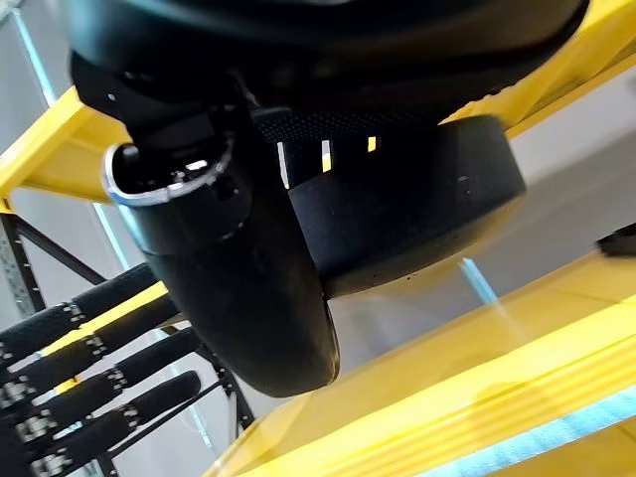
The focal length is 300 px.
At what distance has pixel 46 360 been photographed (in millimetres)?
162

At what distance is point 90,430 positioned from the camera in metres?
0.159

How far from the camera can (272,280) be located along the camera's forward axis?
6.8cm

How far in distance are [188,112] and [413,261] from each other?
0.214ft

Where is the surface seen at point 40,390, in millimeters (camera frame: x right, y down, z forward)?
(-144, 74, 154)

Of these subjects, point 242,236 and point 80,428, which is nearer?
point 242,236

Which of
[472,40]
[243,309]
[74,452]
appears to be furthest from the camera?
[74,452]

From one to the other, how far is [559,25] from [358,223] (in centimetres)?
5.6

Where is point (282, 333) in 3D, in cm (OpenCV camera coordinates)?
(-0.9, 2.2, 7.7)

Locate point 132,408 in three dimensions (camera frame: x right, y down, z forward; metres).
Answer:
(-0.105, 0.091, 0.171)

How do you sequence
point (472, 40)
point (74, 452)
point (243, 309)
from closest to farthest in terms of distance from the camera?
point (472, 40) → point (243, 309) → point (74, 452)

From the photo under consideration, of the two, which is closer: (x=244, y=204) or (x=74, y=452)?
(x=244, y=204)

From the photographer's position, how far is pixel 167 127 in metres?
0.053

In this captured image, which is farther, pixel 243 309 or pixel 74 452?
pixel 74 452

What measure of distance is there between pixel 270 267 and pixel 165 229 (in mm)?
22

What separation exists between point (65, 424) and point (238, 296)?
0.161 metres

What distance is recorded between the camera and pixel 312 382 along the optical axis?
9.7cm

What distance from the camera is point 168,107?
5.1 cm

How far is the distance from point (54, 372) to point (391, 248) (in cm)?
19.0

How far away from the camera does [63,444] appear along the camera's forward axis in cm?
15.1

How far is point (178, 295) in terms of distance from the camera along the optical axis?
67 mm

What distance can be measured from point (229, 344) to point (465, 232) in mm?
68

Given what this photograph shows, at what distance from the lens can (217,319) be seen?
0.070m
